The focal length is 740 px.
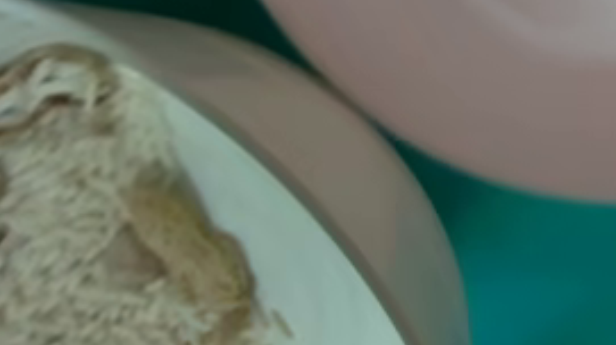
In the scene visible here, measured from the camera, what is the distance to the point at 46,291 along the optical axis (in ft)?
0.459

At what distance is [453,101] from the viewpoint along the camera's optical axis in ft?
0.371

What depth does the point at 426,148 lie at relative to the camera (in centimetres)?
10.3

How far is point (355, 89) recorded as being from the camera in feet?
0.337

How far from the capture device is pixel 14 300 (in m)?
0.140

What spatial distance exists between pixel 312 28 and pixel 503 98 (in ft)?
0.116

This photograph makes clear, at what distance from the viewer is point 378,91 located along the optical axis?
4.15 inches

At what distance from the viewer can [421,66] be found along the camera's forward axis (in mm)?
116

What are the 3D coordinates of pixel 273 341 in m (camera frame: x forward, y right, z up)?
(0.140, -0.006, -0.031)

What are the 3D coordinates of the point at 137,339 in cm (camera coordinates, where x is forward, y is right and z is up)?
(14.2, -3.0, -3.0)

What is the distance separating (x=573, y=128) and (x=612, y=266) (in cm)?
5.8

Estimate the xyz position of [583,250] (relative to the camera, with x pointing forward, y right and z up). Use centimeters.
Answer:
(15.8, 6.1, -1.8)

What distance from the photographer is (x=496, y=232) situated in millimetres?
159

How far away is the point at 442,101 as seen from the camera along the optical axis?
0.112 m

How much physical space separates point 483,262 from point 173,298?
0.066 meters
